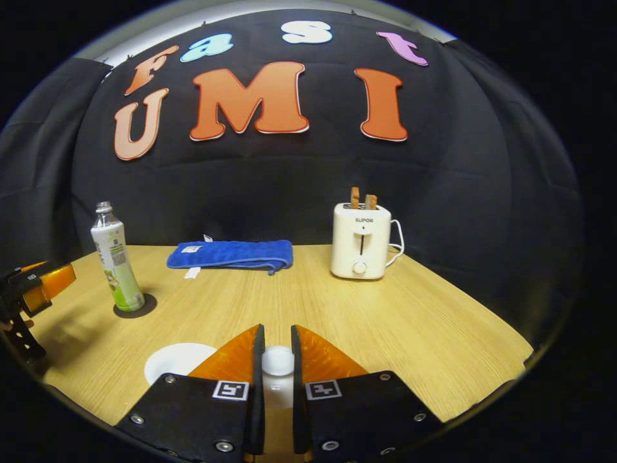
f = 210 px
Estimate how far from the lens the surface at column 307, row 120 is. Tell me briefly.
Looks like 53.0cm.
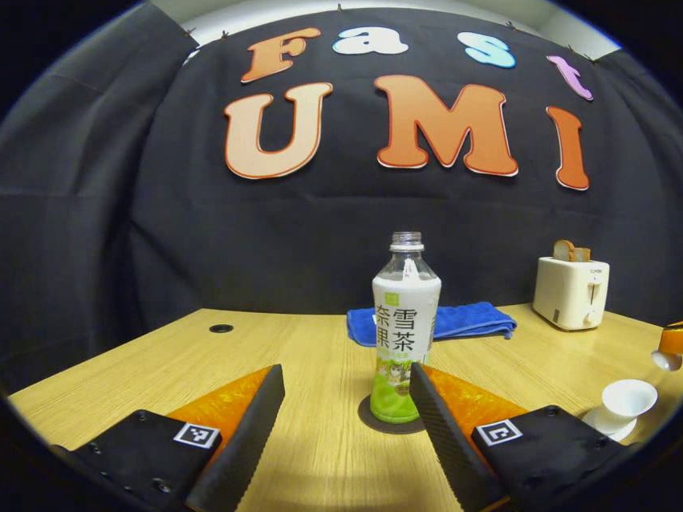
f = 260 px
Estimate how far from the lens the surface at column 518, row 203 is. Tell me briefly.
Looks like 57.3cm.
